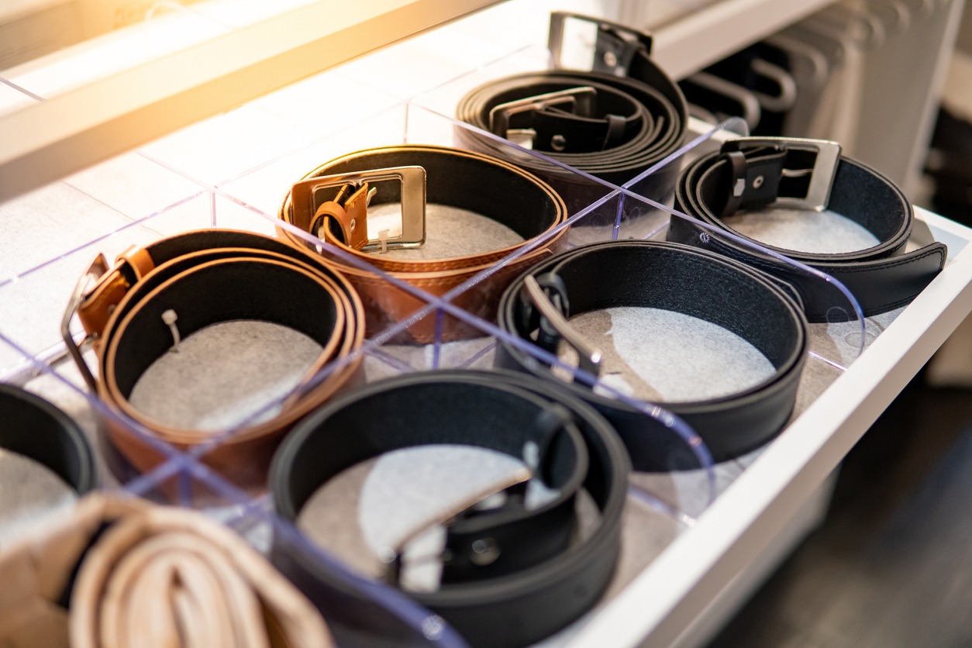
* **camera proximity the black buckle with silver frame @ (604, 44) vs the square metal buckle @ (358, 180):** the square metal buckle
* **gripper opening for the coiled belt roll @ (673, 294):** 115 millimeters
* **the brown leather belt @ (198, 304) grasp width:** 108 millimeters
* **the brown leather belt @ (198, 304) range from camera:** 564 millimeters
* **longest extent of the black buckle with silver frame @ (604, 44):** 50 millimeters
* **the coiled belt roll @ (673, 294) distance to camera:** 608 millimeters
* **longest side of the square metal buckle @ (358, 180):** 54 millimeters
